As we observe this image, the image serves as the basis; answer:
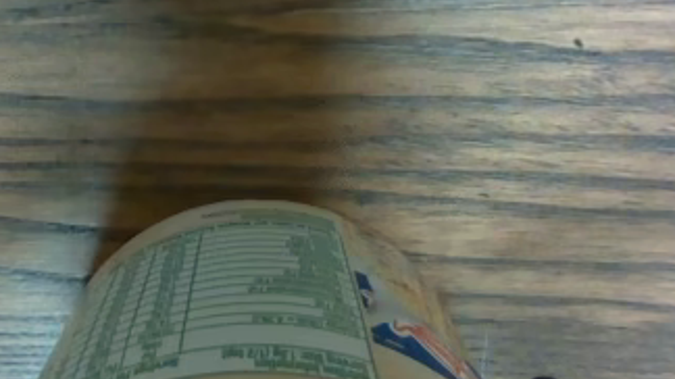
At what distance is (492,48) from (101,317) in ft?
0.23

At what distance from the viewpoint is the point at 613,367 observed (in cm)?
13.2

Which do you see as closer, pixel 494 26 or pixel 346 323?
pixel 346 323

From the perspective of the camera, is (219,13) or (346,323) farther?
(219,13)

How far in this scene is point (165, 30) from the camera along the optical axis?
101 mm

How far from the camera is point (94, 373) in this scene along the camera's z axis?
2.86 inches

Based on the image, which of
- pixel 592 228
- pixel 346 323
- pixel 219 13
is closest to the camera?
pixel 346 323

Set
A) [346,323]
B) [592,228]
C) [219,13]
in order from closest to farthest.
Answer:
[346,323] → [219,13] → [592,228]

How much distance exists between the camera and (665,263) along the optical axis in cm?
12.5

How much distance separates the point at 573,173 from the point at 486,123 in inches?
0.68

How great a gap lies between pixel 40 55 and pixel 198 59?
0.082 ft

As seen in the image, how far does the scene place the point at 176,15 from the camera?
0.10 meters

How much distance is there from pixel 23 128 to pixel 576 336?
102mm

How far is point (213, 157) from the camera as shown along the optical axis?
0.11 m

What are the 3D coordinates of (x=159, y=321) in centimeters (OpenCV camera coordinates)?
(-2.1, 1.6, 7.8)

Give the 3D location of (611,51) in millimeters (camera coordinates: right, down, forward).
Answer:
(41, -21, 111)

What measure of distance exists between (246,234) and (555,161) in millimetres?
52

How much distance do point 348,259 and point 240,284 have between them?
1.9 centimetres

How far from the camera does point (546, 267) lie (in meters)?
0.12

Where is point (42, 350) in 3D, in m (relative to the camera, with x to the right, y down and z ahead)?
(-0.054, 0.030, 0.118)

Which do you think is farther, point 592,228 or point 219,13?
point 592,228

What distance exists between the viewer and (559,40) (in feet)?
0.36

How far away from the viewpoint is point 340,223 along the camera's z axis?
0.363 feet
